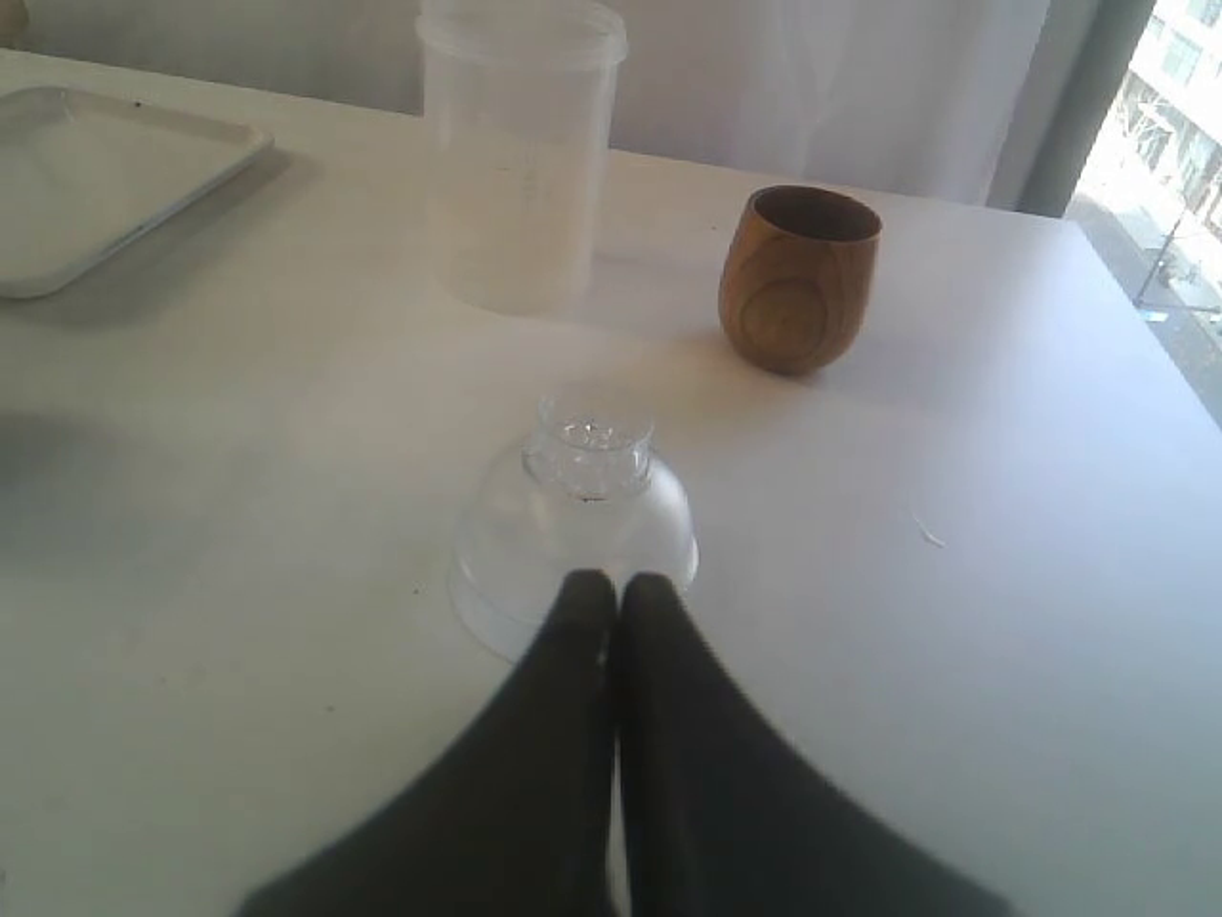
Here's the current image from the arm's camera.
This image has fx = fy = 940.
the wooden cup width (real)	3in
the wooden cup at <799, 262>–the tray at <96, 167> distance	17in
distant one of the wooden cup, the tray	the tray
